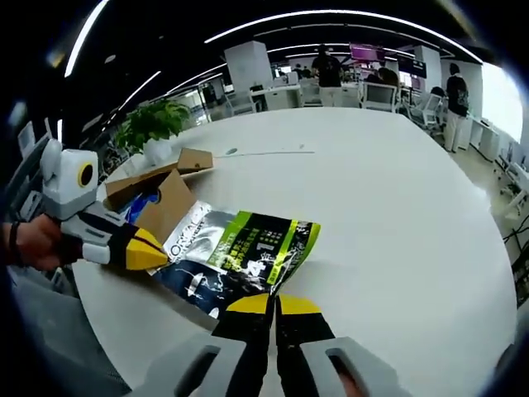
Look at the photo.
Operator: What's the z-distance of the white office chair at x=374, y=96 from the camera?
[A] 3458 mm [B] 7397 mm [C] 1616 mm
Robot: C
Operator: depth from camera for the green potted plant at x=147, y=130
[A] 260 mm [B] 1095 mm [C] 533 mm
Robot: C
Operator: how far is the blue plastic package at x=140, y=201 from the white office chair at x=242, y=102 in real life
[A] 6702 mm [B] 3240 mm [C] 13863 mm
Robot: B
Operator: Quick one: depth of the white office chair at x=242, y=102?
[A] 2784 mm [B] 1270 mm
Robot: A
